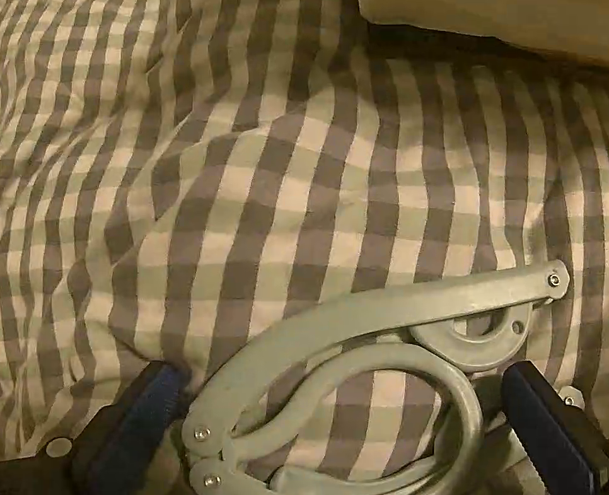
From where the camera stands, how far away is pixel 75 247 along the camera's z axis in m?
0.131

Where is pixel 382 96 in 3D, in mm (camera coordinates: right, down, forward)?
(29, -57, 137)

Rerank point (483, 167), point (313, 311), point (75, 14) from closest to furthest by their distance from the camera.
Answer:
point (313, 311), point (483, 167), point (75, 14)

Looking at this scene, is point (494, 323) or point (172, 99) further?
point (172, 99)

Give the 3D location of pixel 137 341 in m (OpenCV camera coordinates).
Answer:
(-0.045, 0.025, 0.096)

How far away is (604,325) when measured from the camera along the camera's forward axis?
103mm

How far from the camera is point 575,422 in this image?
65mm

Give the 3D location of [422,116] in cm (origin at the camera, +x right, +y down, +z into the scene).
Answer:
(4.3, -5.0, 13.5)

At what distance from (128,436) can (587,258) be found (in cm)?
15.0

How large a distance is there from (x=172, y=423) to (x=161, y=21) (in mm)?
197

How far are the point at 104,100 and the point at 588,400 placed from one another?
0.813 ft

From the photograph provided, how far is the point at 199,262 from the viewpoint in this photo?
4.04 inches

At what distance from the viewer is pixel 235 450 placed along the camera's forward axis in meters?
0.084

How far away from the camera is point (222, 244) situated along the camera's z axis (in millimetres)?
104

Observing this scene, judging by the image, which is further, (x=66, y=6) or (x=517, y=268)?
(x=66, y=6)

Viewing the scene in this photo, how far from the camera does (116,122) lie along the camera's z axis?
156 mm

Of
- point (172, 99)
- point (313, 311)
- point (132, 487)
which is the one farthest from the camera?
point (172, 99)

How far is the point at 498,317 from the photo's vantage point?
0.104m

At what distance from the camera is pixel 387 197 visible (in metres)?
0.114

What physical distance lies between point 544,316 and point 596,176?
66mm

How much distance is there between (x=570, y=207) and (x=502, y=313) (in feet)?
0.178

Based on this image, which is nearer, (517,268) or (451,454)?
(451,454)

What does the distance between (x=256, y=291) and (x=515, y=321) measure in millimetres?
76
